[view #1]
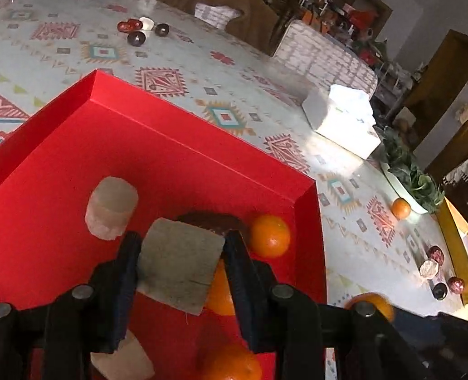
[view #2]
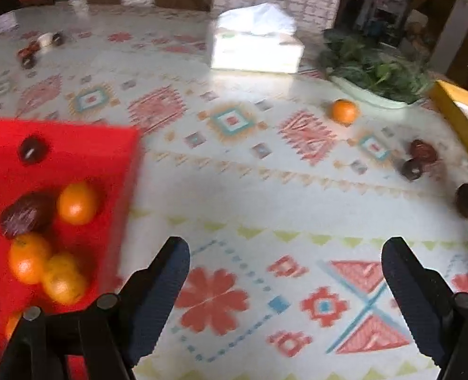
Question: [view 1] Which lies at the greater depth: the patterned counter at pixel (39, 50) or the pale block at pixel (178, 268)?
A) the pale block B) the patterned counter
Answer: B) the patterned counter

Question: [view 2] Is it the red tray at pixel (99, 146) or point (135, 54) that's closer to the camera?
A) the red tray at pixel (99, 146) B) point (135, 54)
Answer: A) the red tray at pixel (99, 146)

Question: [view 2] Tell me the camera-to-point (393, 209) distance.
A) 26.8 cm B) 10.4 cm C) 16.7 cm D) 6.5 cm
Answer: A) 26.8 cm

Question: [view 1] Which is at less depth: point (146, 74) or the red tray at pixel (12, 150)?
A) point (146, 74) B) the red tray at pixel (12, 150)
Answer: B) the red tray at pixel (12, 150)

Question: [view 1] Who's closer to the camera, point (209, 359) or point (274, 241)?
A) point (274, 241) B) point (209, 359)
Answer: B) point (209, 359)

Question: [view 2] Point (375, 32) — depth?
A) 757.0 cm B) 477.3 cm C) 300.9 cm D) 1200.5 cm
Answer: C) 300.9 cm

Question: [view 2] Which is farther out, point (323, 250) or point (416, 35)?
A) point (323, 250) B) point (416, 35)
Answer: B) point (416, 35)

